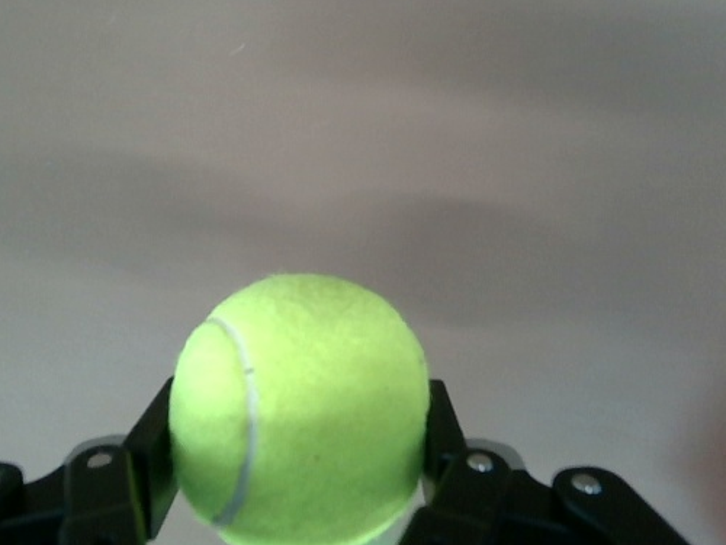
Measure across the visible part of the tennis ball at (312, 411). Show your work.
True span ≈ 5.8 cm
Edge pixels: (170, 411), (426, 411)
Apparent span = 426 - 170 = 256 px
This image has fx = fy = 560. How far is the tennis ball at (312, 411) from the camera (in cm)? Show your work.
Distance = focal length × true span / apparent span = 560 × 5.8 / 256 = 12.7 cm
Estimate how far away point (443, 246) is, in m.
0.213
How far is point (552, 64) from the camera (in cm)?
17.5
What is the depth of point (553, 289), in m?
0.221
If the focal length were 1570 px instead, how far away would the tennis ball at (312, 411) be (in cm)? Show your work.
Distance = focal length × true span / apparent span = 1570 × 5.8 / 256 = 35.6 cm
